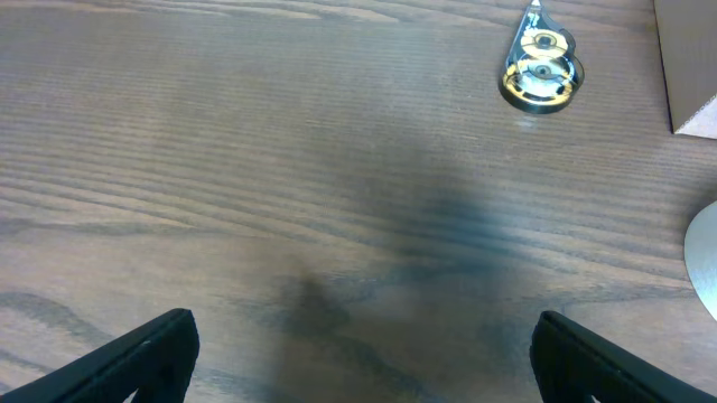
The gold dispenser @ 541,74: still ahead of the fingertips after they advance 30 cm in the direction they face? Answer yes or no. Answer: no
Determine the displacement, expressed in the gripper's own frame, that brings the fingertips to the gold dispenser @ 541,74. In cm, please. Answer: Shift 11.1 cm right, 4.5 cm up and 16.3 cm forward.
